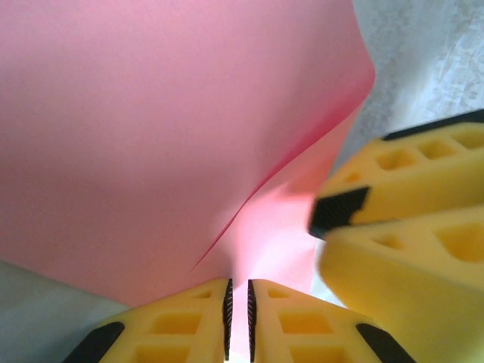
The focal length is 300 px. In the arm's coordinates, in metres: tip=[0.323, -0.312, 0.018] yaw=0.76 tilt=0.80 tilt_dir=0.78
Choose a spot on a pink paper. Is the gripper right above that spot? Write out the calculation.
Pink paper: pixel (150, 113)
Spot straight below the gripper: (231, 286)
Offset right in the picture ≈ -0.022 m
Offset up in the picture ≈ 0.060 m
Picture right, in the arm's axes = (cos(yaw), sin(yaw)) = (cos(0.76), sin(0.76)) = (0.725, 0.689)
Picture up, in the arm's axes = (-sin(yaw), cos(yaw)) = (-0.689, 0.725)
Move = offset right × picture right + offset up × picture up = -0.022 × (0.725, 0.689) + 0.060 × (-0.689, 0.725) = (-0.057, 0.028) m
Goal = tip + move = (0.323, -0.312) + (-0.057, 0.028) = (0.266, -0.284) m
Distance to move = √((-0.057)² + 0.028²) = 0.064 m
Lined up (within 0.02 m)? 0.064 ≥ 0.02, so no
